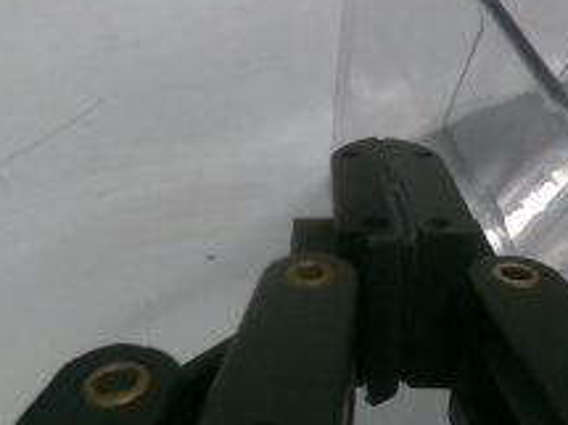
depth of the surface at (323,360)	6 cm
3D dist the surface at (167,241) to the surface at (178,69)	6 cm
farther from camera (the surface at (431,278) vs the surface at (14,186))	the surface at (14,186)
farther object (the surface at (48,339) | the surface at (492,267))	the surface at (48,339)
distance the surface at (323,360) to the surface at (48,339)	10 cm
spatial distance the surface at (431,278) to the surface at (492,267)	1 cm
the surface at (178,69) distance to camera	18 cm
